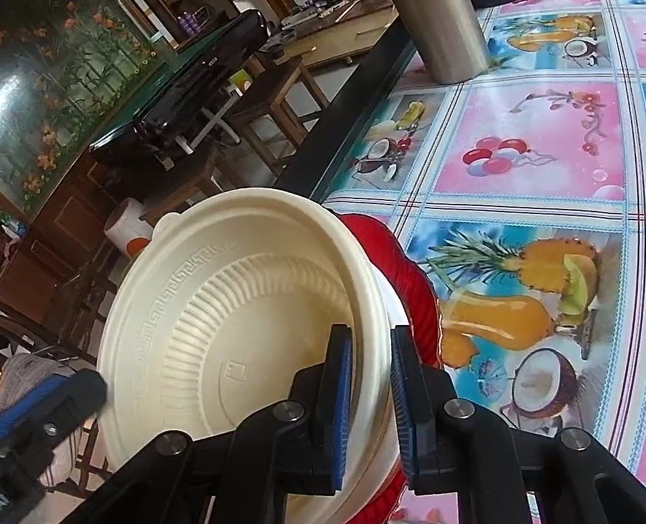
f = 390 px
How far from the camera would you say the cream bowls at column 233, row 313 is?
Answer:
0.19 m.
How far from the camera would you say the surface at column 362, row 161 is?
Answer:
0.30 m.
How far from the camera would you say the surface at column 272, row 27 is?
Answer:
2.53 m.
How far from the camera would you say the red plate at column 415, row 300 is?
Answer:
0.15 m.
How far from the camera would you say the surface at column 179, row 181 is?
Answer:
1.40 m.
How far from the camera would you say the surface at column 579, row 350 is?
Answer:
0.14 m.
